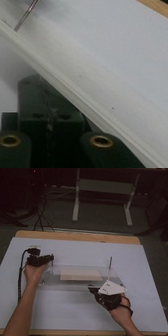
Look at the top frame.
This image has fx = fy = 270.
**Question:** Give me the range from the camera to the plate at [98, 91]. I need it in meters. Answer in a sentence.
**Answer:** Measured from the camera, the plate at [98, 91] is 0.299 m away.

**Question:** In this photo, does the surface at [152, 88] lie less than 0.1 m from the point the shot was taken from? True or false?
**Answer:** false

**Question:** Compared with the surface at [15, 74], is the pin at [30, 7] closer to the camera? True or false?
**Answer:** false

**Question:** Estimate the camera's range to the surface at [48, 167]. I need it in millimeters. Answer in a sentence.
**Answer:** The camera sees the surface at [48, 167] at a depth of 82 mm.

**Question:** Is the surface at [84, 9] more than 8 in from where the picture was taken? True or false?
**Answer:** true

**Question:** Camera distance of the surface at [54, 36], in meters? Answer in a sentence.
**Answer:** In camera coordinates, the surface at [54, 36] has a depth of 0.348 m.

